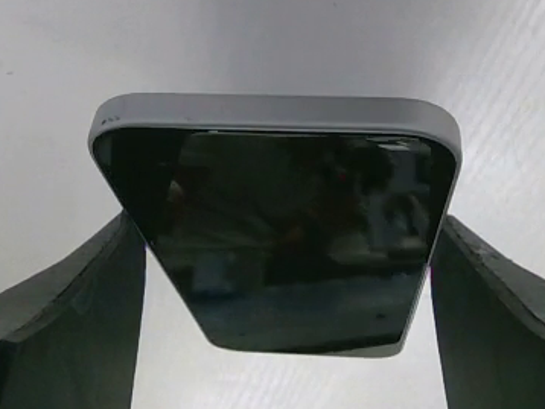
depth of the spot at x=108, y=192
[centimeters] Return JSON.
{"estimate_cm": 26.1}
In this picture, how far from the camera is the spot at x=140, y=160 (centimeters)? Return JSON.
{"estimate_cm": 12.3}
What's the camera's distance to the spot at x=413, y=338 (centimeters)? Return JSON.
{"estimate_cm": 26.7}
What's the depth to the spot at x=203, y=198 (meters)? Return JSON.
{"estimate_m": 0.136}
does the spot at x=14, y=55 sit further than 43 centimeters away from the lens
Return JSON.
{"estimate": false}
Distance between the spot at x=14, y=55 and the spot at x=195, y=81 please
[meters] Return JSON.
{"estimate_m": 0.074}
